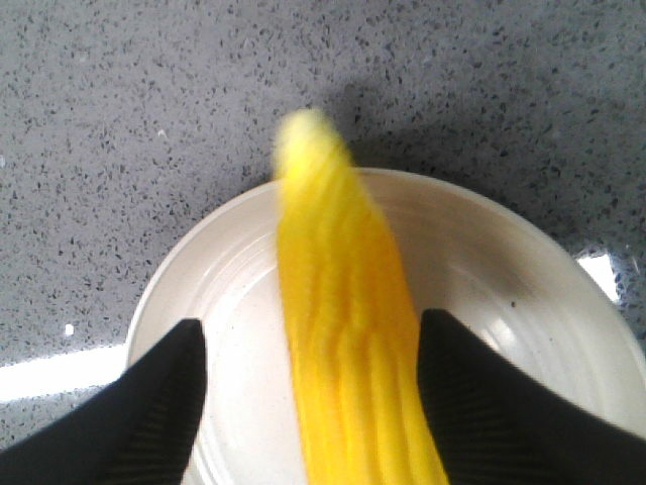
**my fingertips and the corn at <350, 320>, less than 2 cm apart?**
No

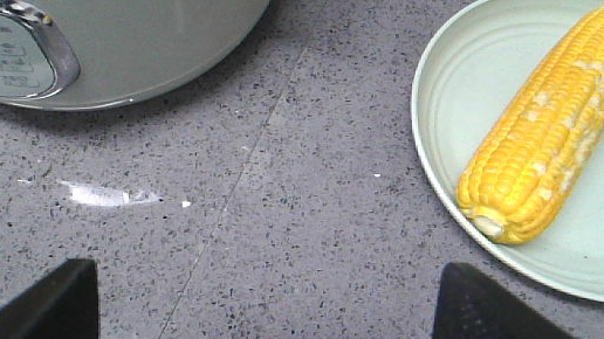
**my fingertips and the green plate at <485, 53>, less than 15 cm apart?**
No

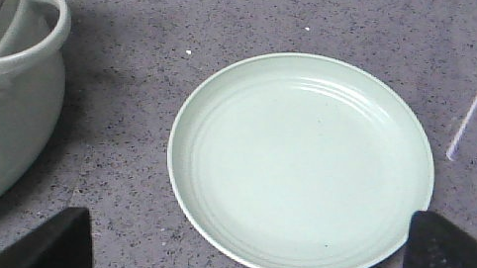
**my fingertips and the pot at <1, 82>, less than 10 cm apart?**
No

